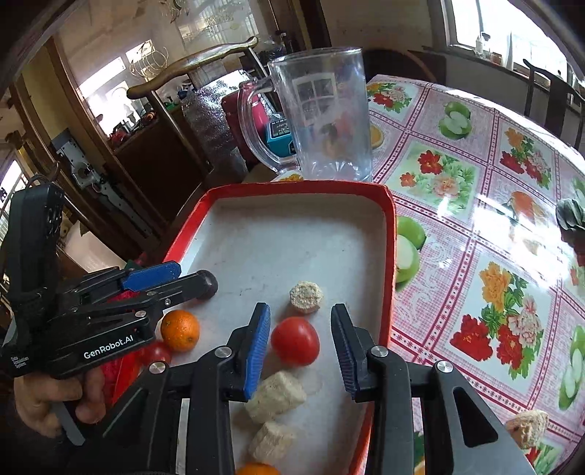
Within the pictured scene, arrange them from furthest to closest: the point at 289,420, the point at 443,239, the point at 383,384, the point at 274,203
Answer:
1. the point at 274,203
2. the point at 443,239
3. the point at 289,420
4. the point at 383,384

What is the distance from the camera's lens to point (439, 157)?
22.3 cm

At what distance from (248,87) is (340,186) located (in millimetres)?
125

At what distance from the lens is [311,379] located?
0.454 feet

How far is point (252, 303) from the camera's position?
0.603ft

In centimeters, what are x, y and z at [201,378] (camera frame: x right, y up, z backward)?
(-3.3, -4.3, -6.2)

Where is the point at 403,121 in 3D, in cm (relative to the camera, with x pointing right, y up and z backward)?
(14.7, 18.2, -25.3)

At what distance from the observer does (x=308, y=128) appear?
7.25 inches

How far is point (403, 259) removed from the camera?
0.576 ft

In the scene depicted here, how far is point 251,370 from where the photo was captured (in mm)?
76

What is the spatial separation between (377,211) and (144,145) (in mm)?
1026

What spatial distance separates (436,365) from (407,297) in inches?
3.77

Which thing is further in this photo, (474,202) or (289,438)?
(474,202)

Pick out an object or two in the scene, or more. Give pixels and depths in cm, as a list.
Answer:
- tomato [295,340]: 13.3 cm

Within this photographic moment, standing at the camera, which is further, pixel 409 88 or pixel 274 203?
pixel 409 88

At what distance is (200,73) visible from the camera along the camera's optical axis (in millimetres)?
437

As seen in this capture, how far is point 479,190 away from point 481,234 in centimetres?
6.5

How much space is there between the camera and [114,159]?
68.3 centimetres
